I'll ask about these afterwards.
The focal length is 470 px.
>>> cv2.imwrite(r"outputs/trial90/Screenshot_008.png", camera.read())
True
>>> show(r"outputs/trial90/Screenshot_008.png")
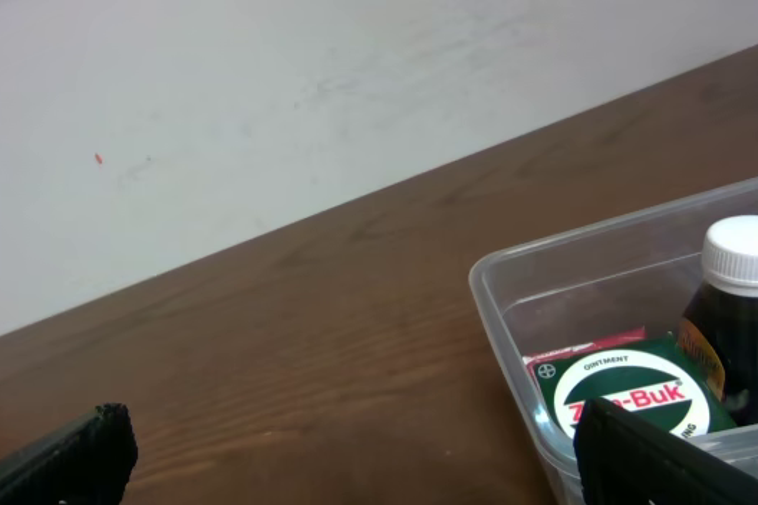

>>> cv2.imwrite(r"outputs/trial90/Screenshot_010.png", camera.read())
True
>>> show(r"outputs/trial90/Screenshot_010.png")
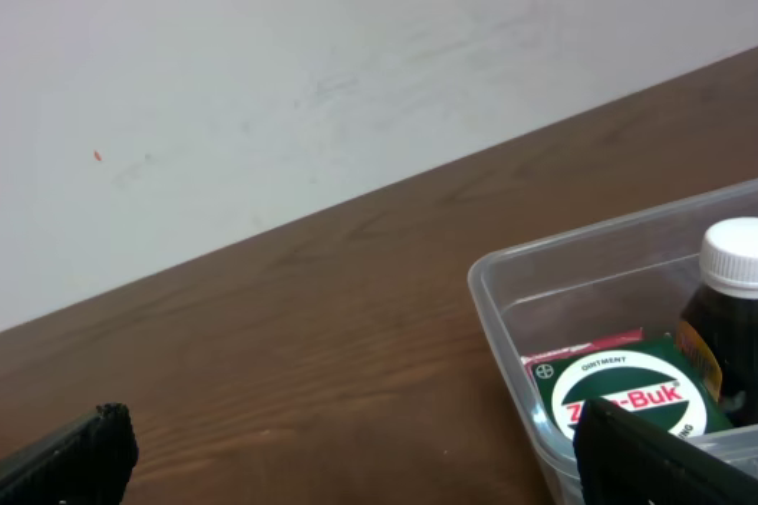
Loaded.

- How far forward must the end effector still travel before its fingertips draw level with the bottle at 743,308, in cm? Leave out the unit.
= 8.5
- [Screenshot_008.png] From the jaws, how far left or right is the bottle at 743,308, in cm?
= right 15.9
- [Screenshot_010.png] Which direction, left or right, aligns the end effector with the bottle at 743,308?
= right
